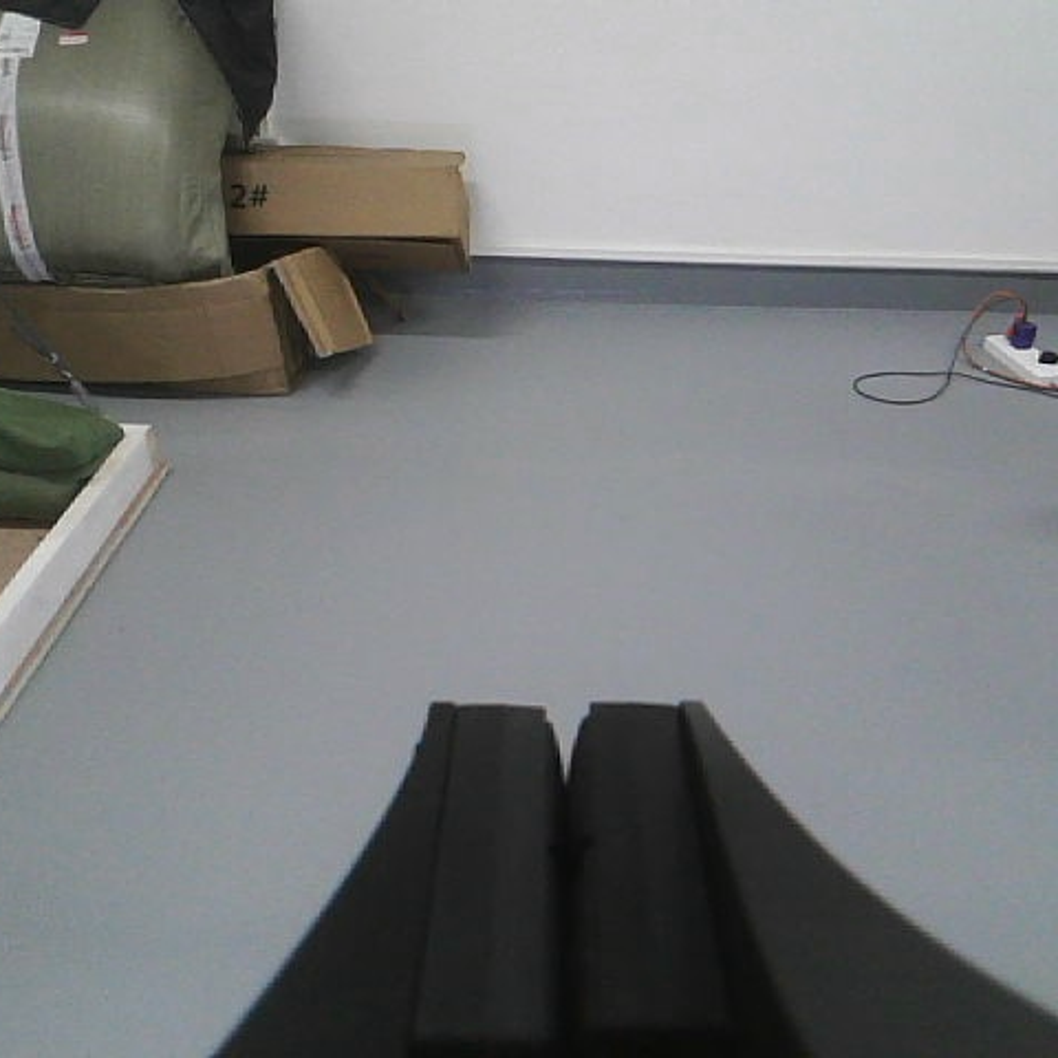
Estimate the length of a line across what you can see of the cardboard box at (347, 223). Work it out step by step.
Real size ≈ 25.3 cm
Endpoints: (347, 148), (347, 267)
Size in pixels = 267 - 148 = 119 px
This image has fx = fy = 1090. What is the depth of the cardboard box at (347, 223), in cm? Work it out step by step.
Depth = focal length * real size / size in pixels = 1090 * 25.3 / 119 = 231.7 cm
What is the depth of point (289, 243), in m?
2.292
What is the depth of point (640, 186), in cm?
251.8
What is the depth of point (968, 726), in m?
1.426
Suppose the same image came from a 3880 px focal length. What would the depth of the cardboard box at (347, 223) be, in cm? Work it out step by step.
Depth = focal length * real size / size in pixels = 3880 * 25.3 / 119 = 824.9 cm
